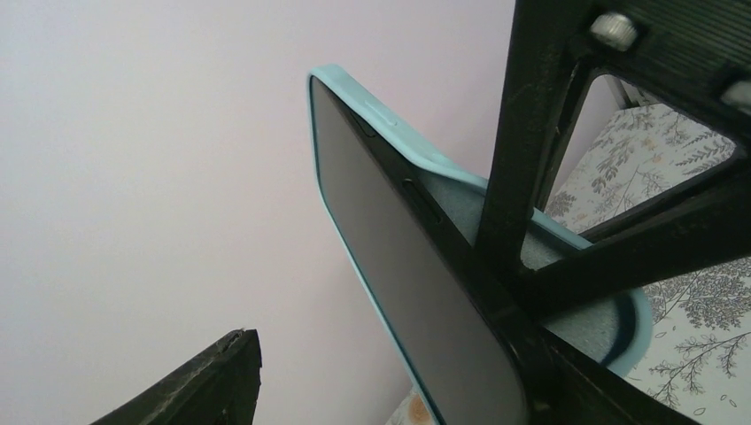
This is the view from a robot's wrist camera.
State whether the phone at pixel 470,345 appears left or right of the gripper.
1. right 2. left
1. right
